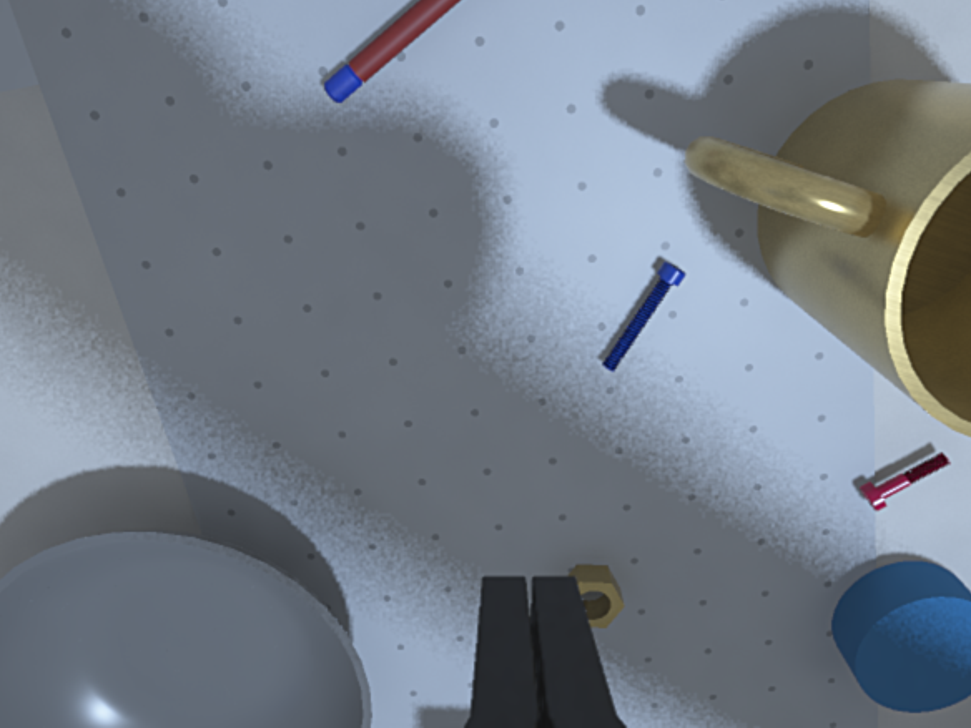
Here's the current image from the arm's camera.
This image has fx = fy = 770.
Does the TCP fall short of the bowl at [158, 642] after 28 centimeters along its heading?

No

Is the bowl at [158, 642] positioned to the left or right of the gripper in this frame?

Left

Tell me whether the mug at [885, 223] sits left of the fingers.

No

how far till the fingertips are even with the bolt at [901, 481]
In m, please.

0.11 meters

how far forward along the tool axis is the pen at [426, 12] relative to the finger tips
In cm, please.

11 centimeters

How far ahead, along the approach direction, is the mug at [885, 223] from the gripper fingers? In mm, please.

45 millimeters

